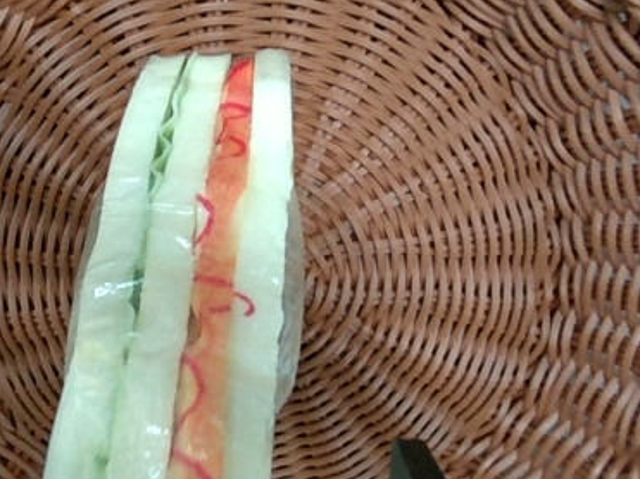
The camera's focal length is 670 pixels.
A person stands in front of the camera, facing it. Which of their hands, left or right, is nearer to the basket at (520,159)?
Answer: left
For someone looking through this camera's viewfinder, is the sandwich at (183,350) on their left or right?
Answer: left
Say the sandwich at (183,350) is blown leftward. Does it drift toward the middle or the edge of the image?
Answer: the edge
